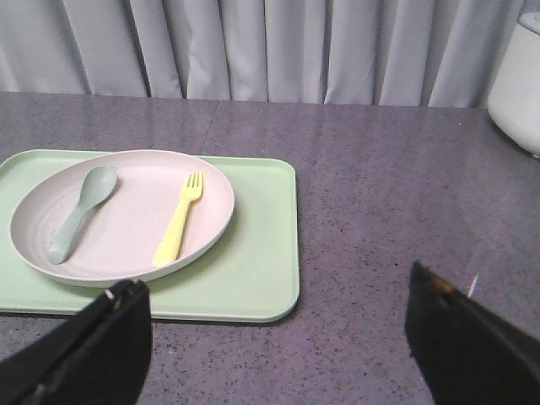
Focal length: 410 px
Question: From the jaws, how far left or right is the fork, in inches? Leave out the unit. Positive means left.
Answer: 4.1

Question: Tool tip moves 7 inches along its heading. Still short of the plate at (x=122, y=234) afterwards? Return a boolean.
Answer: true

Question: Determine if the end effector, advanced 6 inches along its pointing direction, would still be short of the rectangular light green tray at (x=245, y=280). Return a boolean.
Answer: true

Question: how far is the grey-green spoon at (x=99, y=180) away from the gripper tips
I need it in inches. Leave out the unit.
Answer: 17.5

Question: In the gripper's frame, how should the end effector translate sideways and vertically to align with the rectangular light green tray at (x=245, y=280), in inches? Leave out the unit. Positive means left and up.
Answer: [1.0, -5.7]

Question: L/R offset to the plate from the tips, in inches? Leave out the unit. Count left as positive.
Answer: 6.3

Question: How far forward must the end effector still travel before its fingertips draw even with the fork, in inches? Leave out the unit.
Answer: 10.7

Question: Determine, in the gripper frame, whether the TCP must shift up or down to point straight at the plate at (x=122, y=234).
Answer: down

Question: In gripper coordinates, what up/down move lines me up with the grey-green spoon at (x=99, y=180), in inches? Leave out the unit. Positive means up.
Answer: -3.7

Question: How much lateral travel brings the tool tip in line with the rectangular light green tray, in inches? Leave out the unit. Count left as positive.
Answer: 1.0

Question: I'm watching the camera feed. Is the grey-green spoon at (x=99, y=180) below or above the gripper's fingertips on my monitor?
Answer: above

